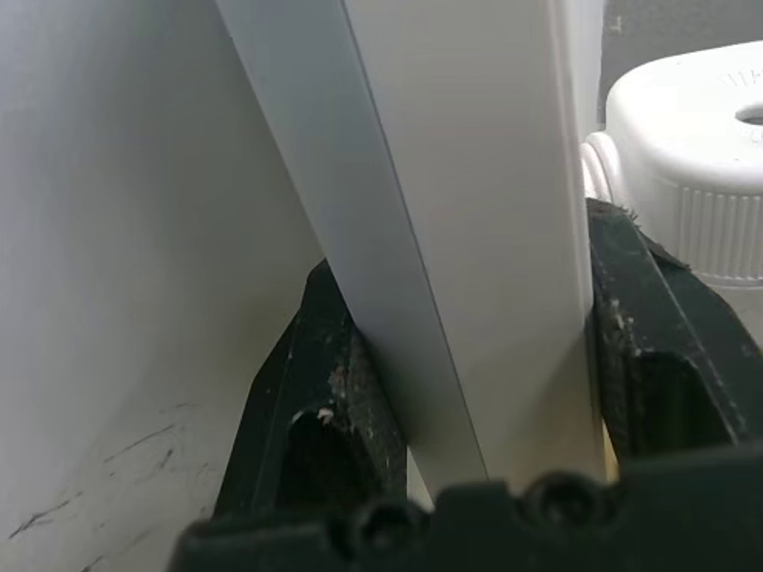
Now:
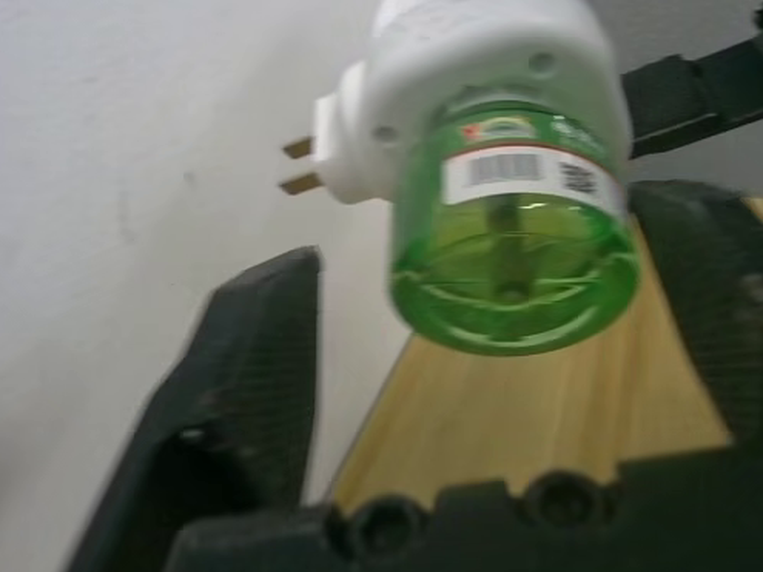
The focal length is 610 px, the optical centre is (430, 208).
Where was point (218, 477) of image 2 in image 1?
on the gripper
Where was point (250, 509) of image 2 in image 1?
on the gripper
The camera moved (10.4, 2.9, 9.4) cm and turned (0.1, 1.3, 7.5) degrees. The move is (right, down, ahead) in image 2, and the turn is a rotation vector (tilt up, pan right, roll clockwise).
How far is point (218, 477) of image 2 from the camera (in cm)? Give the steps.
In image 1: it moves with the camera, so can't triangulate
Depth: about 6.8 cm
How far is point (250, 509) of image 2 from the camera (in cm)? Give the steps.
In image 1: it moves with the camera, so can't triangulate
Depth: about 6.9 cm
